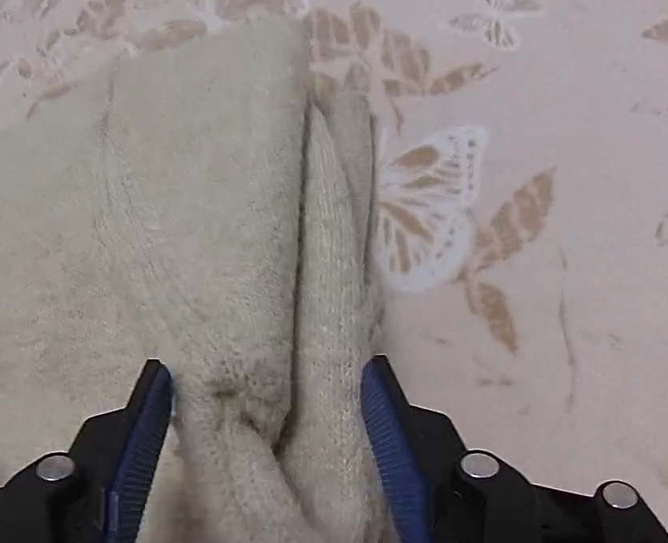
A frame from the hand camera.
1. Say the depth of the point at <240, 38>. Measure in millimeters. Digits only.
211
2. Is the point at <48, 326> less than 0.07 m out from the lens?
No
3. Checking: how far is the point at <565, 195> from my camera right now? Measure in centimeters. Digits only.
20.0
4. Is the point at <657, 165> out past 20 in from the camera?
No
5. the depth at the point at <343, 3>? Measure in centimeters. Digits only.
29.9
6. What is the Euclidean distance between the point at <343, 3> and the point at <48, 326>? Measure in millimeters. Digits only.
270
